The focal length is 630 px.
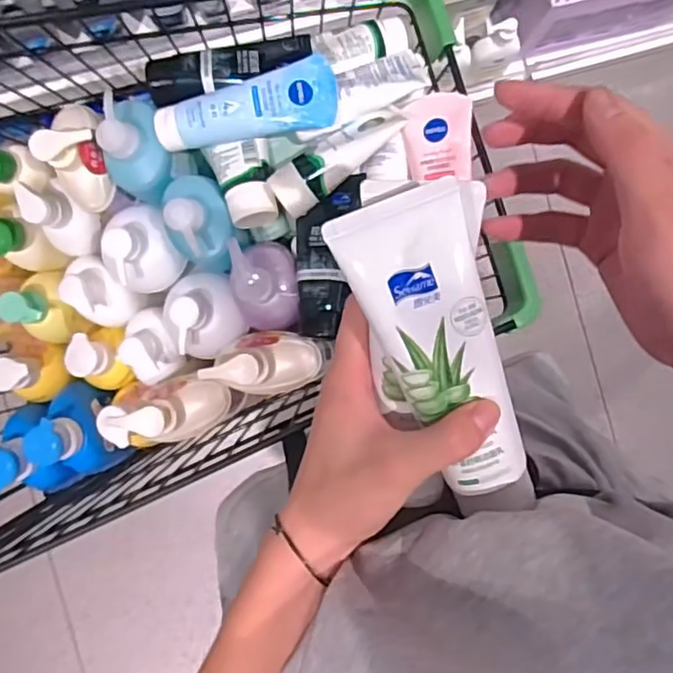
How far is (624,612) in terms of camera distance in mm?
221

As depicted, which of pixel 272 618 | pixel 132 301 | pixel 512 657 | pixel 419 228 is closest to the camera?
pixel 512 657

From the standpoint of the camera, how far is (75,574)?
4.167 feet

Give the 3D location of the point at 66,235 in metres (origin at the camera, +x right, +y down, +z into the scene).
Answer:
(-0.303, -0.114, 0.710)

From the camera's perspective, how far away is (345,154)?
22.98 inches

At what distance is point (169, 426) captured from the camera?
1.961 feet

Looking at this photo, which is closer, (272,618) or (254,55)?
(272,618)

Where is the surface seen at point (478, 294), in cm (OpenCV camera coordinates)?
(6.3, -1.9, 28.2)

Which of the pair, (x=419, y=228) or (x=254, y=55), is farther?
(x=254, y=55)

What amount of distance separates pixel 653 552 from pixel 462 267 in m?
0.134

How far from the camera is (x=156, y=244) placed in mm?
660

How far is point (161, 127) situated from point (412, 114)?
0.781 ft

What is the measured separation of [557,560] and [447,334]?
10.2 centimetres

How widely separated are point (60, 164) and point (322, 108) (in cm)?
26.1

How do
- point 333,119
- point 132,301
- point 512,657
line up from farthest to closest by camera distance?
point 132,301 > point 333,119 > point 512,657

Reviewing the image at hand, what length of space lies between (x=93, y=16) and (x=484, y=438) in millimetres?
781

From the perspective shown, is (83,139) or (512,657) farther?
(83,139)

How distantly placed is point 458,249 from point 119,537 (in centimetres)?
120.4

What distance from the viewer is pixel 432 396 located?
0.945 feet

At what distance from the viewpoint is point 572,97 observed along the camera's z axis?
26.4cm

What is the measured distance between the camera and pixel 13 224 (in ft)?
2.232

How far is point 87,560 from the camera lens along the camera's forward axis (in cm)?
126.9

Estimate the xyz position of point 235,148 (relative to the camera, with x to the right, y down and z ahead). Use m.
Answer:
(-0.099, -0.184, 0.617)
